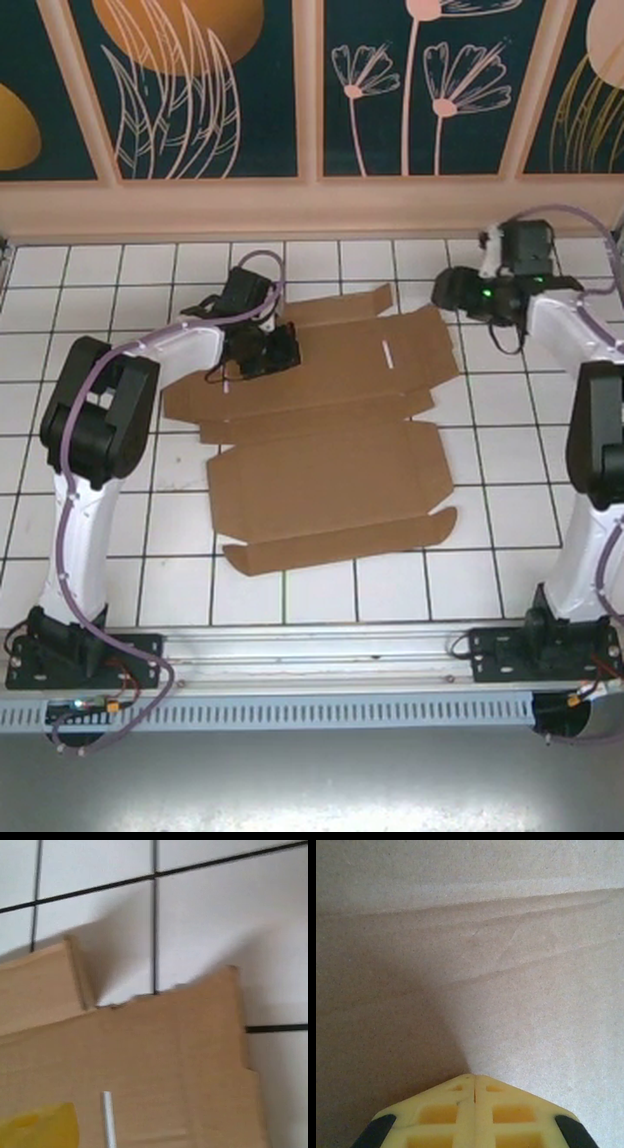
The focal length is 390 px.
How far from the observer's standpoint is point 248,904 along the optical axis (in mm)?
212

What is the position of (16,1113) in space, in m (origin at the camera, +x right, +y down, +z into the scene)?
(-0.091, 0.079, 0.268)

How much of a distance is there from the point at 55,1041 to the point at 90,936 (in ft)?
0.239

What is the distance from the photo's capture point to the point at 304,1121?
0.182m

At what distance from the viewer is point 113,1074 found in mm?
237

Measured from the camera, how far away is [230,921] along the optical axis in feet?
0.706

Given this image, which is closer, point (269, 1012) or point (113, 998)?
point (269, 1012)

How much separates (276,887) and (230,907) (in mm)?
27

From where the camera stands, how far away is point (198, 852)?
0.232 m

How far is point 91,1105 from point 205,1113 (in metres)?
0.074

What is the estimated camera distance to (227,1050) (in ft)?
0.667

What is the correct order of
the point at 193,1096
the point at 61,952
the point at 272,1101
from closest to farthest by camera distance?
the point at 272,1101 → the point at 193,1096 → the point at 61,952

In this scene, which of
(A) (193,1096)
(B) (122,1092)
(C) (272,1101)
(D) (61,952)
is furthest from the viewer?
(D) (61,952)

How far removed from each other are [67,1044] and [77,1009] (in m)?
0.023

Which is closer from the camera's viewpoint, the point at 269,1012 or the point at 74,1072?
the point at 269,1012

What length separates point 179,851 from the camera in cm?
23.8

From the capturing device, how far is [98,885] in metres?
0.265

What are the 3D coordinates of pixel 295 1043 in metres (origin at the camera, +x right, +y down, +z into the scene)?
(0.071, 0.025, 0.189)

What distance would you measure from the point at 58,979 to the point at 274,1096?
0.516 ft

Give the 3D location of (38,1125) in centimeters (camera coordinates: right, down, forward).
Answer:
(-2.3, 2.6, 8.0)

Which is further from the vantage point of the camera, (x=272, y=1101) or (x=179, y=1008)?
(x=179, y=1008)

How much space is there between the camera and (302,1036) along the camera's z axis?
18.8cm

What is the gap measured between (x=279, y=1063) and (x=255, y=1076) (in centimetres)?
1.4
